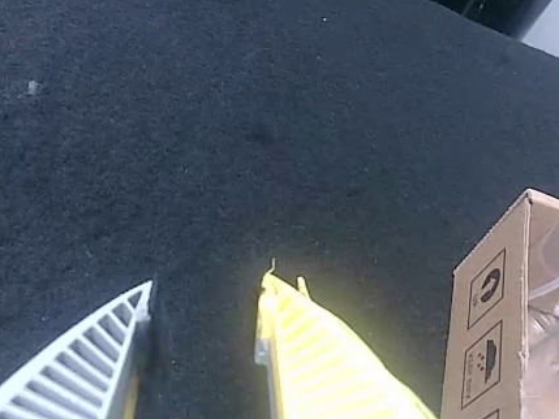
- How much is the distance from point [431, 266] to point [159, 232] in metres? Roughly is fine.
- Around 0.11 m.
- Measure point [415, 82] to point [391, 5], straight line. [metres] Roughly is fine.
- They're about 0.08 m apart.
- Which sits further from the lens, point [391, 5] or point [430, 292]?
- Point [391, 5] is the more distant one.
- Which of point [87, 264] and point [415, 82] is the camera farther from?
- Point [415, 82].
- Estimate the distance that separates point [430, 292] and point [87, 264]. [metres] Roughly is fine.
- About 0.14 m, straight-line.
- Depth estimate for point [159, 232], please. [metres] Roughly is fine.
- 0.23 m, roughly.
